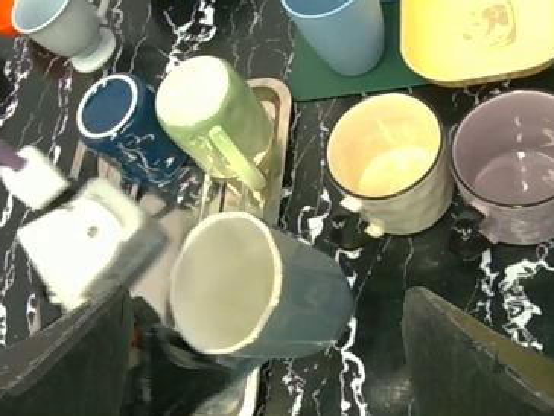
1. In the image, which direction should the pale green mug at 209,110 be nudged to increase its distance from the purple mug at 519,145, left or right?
left
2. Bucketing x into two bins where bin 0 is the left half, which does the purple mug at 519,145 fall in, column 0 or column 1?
column 1
